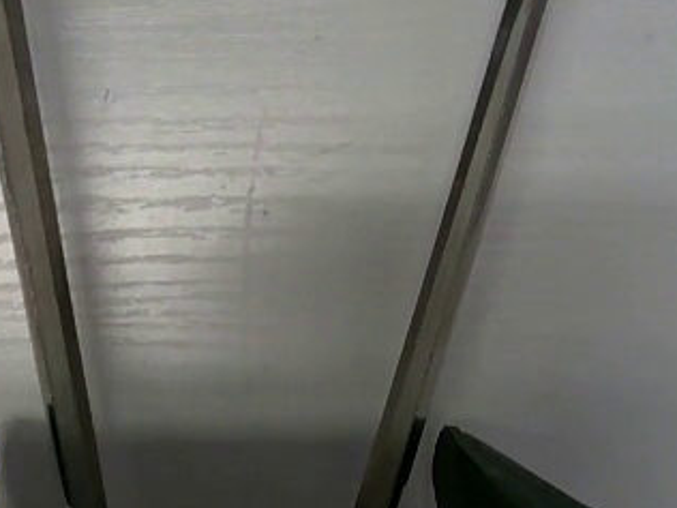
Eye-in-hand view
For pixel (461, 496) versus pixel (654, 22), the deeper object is pixel (654, 22).
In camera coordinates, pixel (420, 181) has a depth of 0.156 m.
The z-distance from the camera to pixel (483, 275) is 0.157 m.
